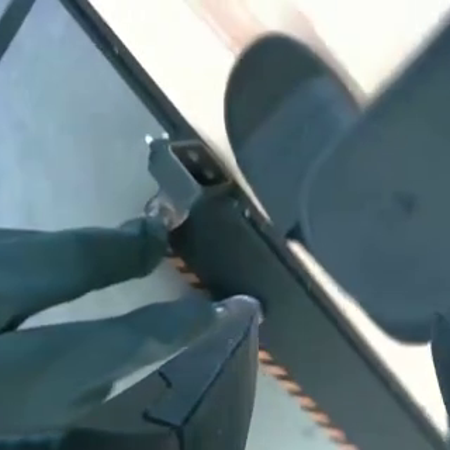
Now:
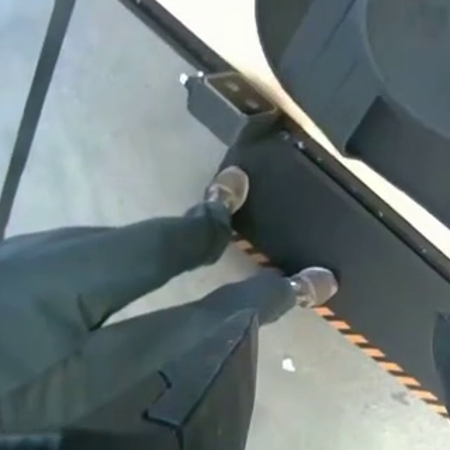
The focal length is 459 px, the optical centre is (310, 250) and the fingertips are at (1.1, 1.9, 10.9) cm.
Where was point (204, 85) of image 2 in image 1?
[167, 151]
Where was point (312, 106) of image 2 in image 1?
[262, 194]
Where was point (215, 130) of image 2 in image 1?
[170, 193]
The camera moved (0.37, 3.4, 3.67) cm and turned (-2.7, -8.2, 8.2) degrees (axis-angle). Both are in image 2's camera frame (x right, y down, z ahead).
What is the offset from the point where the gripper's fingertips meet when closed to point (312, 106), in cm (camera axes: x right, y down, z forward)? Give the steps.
Match in image 1: (262, 194)
Lens distortion: small
Corrected for the turn = (262, 194) rotated by (2.7, 8.2, -8.2) degrees = (319, 175)
Shift in y = 175 − 106 = 69 px
Pixels from centre = 175 − 250 = -75 px
Depth = (focal length × move down − pixels from centre × move ahead) ÷ shift = (459 × 3.4 − (-75) × 3.67) ÷ 69 = (1560.6 − (-275.25)) ÷ 69 = 1835.85 ÷ 69 = 26.6 cm
Right of the camera = (x − centre x) × depth ÷ focal length = (312 − 310) × 26.6 ÷ 459 = 0.1 cm
Down from the camera = (y − centre y) × depth ÷ focal length = (106 − 250) × 26.6 ÷ 459 = -8.3 cm
From the fingertips = (right, down, depth) − fingertips = (0.1, -8.3, 26.6) − (1.1, 1.9, 10.9) = (-1.0, -10.2, 15.7) cm
Between the fingers? no
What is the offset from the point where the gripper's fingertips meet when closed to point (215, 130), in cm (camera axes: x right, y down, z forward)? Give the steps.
Match in image 1: (170, 193)
Lens distortion: small
Corrected for the turn = (170, 193) rotated by (2.7, 8.2, -8.2) degrees = (231, 189)
Shift in y = 189 − 130 = 59 px
Pixels from centre = 189 − 250 = -61 px
Depth = (focal length × move down − pixels from centre × move ahead) ÷ shift = (459 × 3.4 − (-61) × 3.67) ÷ 59 = (1560.6 − (-223.87)) ÷ 59 = 1784.47 ÷ 59 = 30.2 cm
Right of the camera = (x − centre x) × depth ÷ focal length = (215 − 310) × 30.2 ÷ 459 = -6.3 cm
Down from the camera = (y − centre y) × depth ÷ focal length = (130 − 250) × 30.2 ÷ 459 = -7.9 cm
From the fingertips = (right, down, depth) − fingertips = (-6.3, -7.9, 30.2) − (1.1, 1.9, 10.9) = (-7.4, -9.8, 19.3) cm
Between the fingers? no
